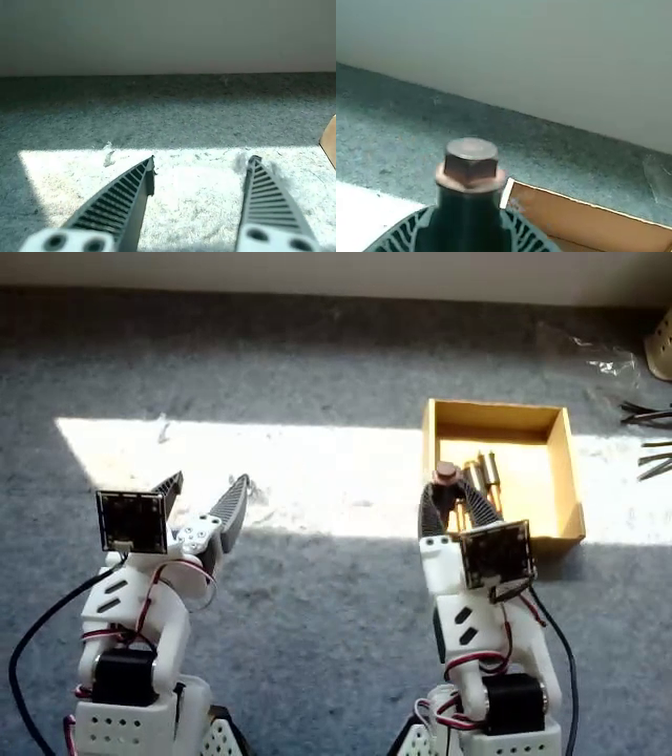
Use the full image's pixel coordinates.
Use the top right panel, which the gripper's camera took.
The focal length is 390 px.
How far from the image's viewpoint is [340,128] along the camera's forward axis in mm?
403

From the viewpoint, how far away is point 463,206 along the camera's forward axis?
0.341ft

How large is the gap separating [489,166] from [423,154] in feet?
1.009

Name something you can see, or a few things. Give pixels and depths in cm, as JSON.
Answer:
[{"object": "copper-headed bolt", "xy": [470, 162], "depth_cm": 10.2}, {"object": "black sleeve", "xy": [464, 245], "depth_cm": 10.8}]

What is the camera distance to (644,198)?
43.0cm

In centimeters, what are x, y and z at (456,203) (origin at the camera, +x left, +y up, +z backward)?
(1.3, -2.1, -10.4)

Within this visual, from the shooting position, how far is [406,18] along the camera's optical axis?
473 mm

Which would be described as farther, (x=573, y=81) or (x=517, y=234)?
(x=573, y=81)

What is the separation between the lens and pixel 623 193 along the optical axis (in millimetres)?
428

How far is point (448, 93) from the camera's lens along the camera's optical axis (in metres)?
0.520

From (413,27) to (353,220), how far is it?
10.18 inches

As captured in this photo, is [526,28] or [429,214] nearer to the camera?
[429,214]

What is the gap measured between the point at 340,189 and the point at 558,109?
0.287 meters

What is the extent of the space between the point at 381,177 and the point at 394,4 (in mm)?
221

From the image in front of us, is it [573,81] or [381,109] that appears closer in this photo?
[381,109]

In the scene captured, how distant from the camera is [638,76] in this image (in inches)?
18.47

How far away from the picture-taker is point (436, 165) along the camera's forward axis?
39.1 cm

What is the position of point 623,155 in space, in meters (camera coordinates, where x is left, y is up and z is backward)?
(-0.148, -0.036, -0.494)
